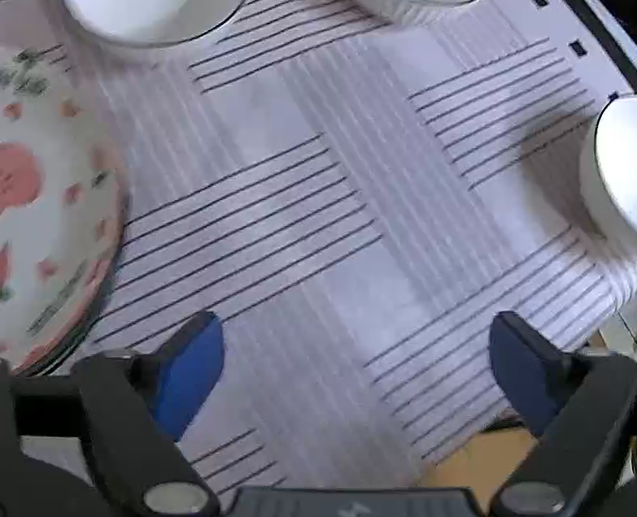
direct distance the surface at (458, 313)–the surface at (613, 300): 4.9 inches
point-to-point distance the surface at (181, 288)–the surface at (464, 274): 6.9 inches
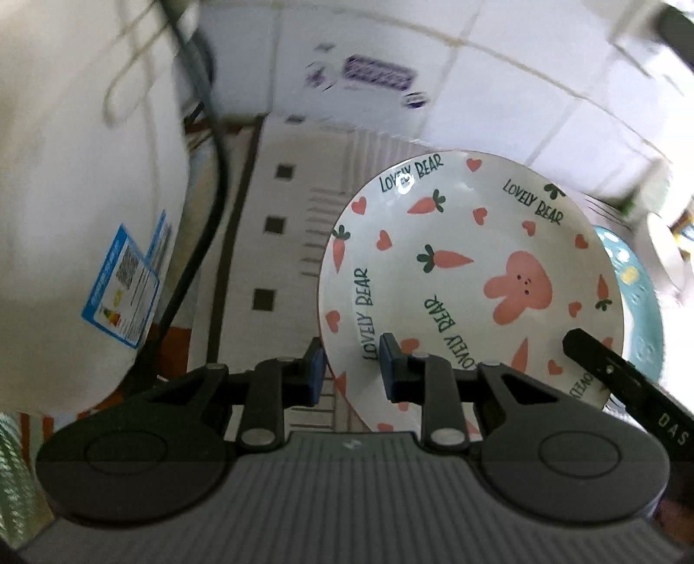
direct distance the surface at (367, 168)–the surface at (206, 185): 5.4 inches
point-to-point distance the surface at (126, 226)–the surface at (173, 336): 3.9 inches
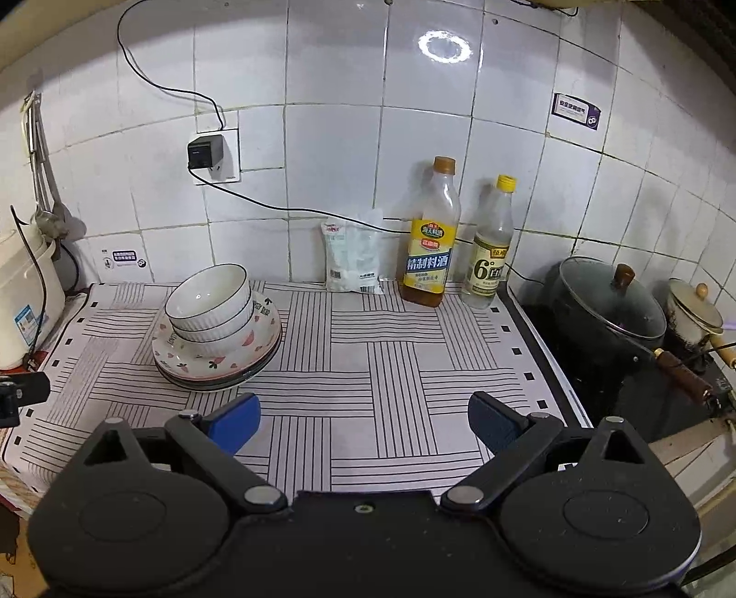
direct distance the surface at (199, 386)–the surface at (278, 296): 9.9 inches
point-to-point distance the surface at (162, 153)–the surface at (266, 184): 7.9 inches
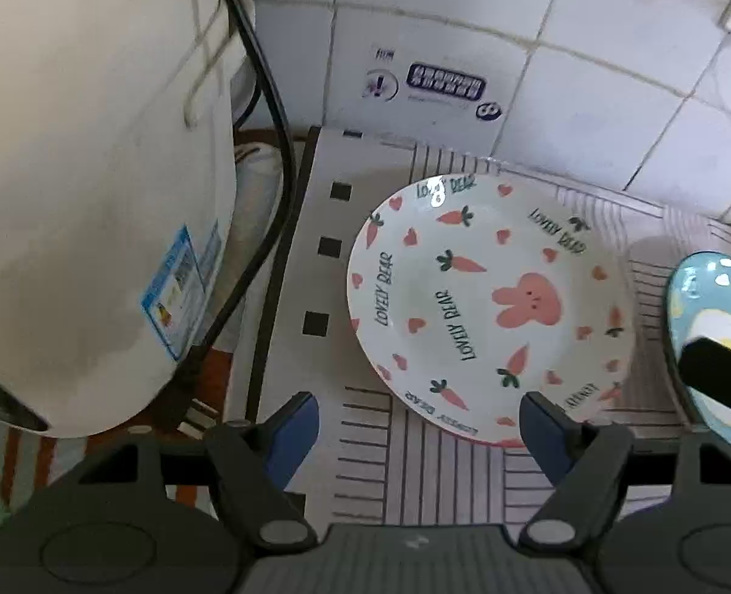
direct distance the surface at (611, 333)–the surface at (238, 392): 9.8 inches
point-to-point distance the surface at (723, 370)–the surface at (603, 225): 9.8 inches
